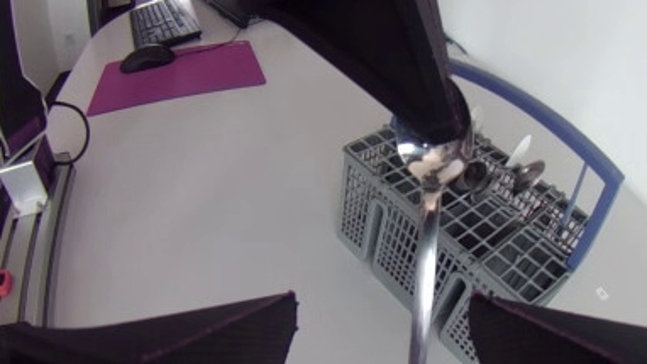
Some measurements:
> What's the distance from my viewpoint to point (x=532, y=114)?
~24.5 cm.
> Pick the farther one: point (x=400, y=175) or point (x=397, y=17).
Point (x=400, y=175).
> camera to point (x=581, y=293) longer than camera to point (x=527, y=341)? (Y/N)
Y.
